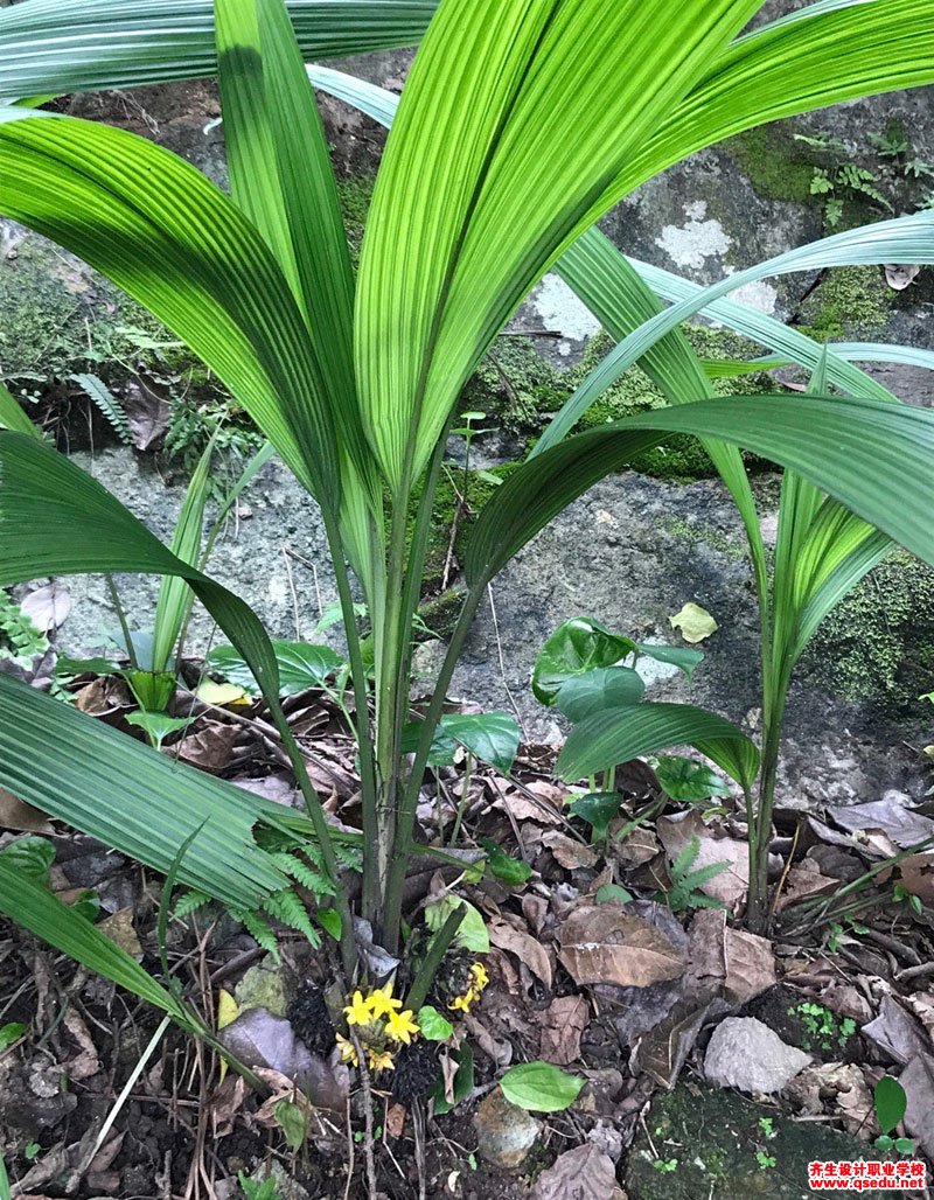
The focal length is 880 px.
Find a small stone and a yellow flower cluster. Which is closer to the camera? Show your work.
Small stone: at (751, 1057), depth ≈ 56.6 cm
Yellow flower cluster: at (377, 1026), depth ≈ 49.2 cm
Compare the depths: 49.2 < 56.6
Closer: yellow flower cluster
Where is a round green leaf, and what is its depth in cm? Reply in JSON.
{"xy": [290, 667], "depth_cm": 56.4}
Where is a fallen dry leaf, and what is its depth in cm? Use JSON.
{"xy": [617, 948], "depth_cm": 57.7}
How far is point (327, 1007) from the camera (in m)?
0.506
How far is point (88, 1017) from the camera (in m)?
0.500
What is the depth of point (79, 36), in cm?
38.4
